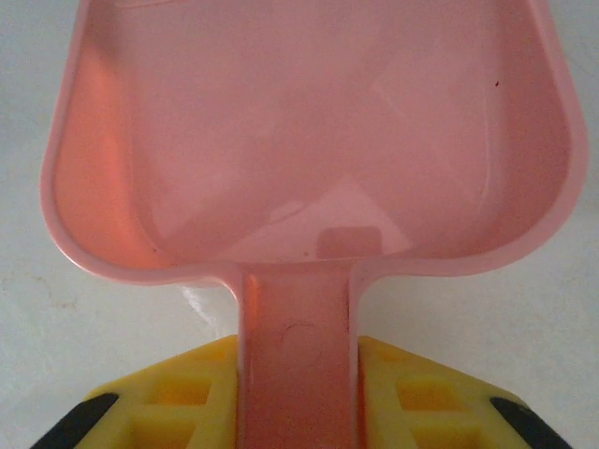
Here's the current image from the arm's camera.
What's the depth to the pink dustpan at pixel 309,122? No need to be exact. Tell me briefly.
Answer: 124 millimeters, roughly.
The pink dustpan at pixel 309,122 to the point at 277,231, how far? No need to be exact. Tell me briefly.
Answer: Close to 39 millimeters.
What is the distance between the camera and the point at 455,94? No need to be exact. Answer in a sentence.
Answer: Its depth is about 120 millimeters.
How far off is the point at 365,320 from the point at 102,338? No need to be exact. Tell me briefly.
Answer: Estimated: 100 millimeters.
